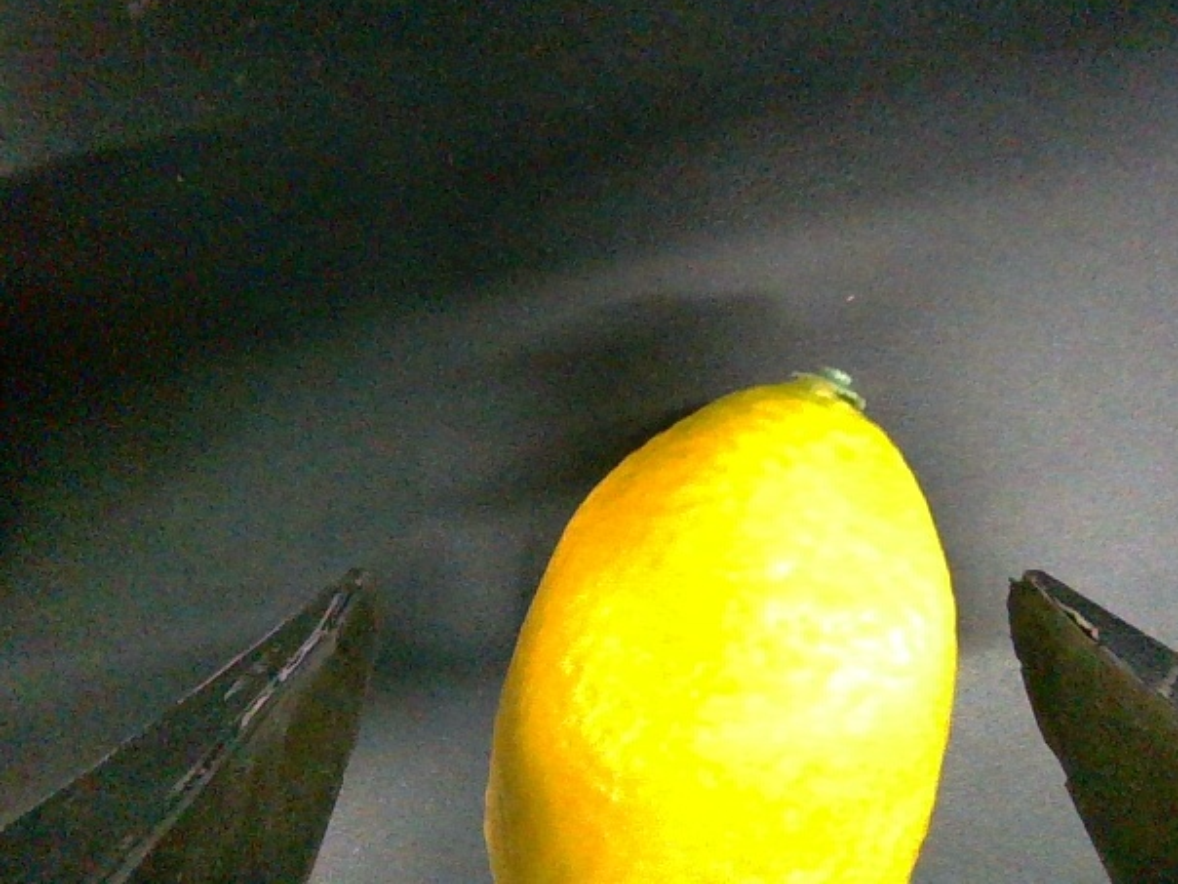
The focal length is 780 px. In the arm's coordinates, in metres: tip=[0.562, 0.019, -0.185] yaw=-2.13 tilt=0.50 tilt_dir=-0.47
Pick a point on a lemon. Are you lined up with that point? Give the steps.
Lemon: at (734, 631)
Going straight down, the gripper lands at: (685, 599)
Error right in the image ≈ 0.004 m
Error up in the image ≈ 0.003 m
Image right, in the arm's axes = (cos(yaw), sin(yaw)) = (cos(-2.13), sin(-2.13)) = (-0.531, -0.848)
Image up, in the arm's axes = (-sin(yaw), cos(yaw)) = (0.848, -0.531)
Move = error right × image right + error up × image up = 0.004 × (-0.531, -0.848) + 0.003 × (0.848, -0.531) = (0.000, -0.005) m
Goal = tip + move = (0.562, 0.019) + (0.000, -0.005) = (0.562, 0.014) m
Distance to move = √(0.000² + (-0.005)²) = 0.005 m
Lined up (within 0.02 m)? 0.005 < 0.02, so yes
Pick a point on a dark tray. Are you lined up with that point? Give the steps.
Dark tray: at (588, 180)
Going straight down, the gripper lands at: (685, 599)
Error right in the image ≈ -0.016 m
Error up in the image ≈ 0.060 m
Image right, in the arm's axes = (cos(yaw), sin(yaw)) = (cos(-2.13), sin(-2.13)) = (-0.531, -0.848)
Image up, in the arm's axes = (-sin(yaw), cos(yaw)) = (0.848, -0.531)
Move = error right × image right + error up × image up = -0.016 × (-0.531, -0.848) + 0.060 × (0.848, -0.531) = (0.059, -0.018) m
Goal = tip + move = (0.562, 0.019) + (0.059, -0.018) = (0.621, 0.001) m
Distance to move = √(0.059² + (-0.018)²) = 0.062 m
Lined up (within 0.02 m)? 0.062 ≥ 0.02, so no
